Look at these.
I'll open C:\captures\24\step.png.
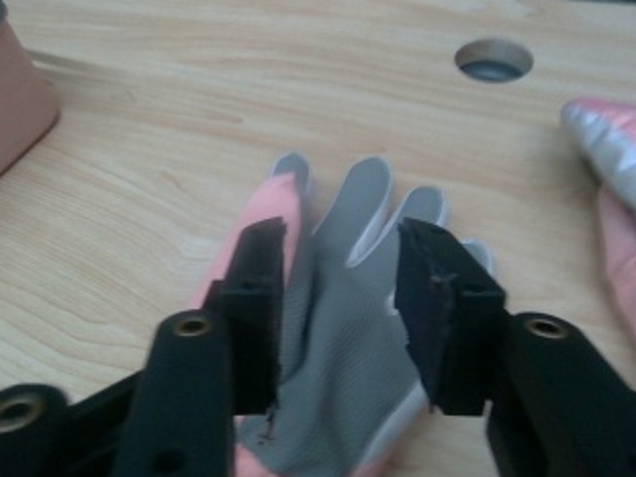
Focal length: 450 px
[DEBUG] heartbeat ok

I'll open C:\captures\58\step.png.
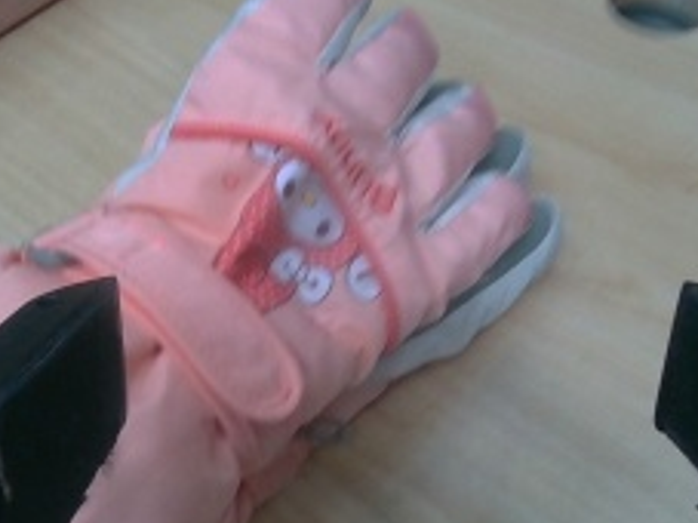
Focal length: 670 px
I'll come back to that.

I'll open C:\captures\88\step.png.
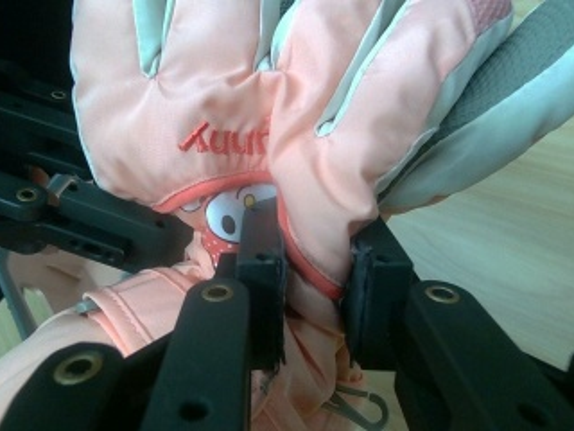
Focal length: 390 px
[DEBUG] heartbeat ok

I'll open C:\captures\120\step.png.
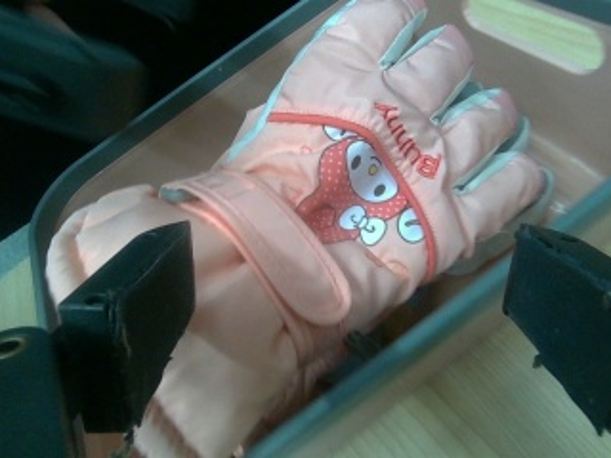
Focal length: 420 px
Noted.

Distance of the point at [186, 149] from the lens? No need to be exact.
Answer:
0.26 m.
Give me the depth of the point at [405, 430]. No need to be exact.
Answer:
0.19 m.
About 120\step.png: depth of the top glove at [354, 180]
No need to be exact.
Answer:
0.14 m.
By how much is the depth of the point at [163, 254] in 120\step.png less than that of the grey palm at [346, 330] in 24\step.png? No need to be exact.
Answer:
0.09 m.
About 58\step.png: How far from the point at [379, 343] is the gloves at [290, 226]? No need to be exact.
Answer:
0.04 m.
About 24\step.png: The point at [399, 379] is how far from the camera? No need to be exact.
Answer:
0.16 m.
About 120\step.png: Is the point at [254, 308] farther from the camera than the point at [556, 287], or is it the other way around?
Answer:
The point at [254, 308].
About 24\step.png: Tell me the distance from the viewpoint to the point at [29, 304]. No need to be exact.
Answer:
0.23 m.
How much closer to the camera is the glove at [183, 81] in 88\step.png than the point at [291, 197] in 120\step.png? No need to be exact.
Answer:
0.05 m.
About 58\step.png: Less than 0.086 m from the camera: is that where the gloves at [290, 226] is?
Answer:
No.
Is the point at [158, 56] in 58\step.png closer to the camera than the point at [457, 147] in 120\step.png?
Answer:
No.
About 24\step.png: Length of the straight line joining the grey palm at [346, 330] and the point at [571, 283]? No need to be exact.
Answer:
0.11 m.
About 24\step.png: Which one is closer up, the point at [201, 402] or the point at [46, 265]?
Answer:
The point at [201, 402].
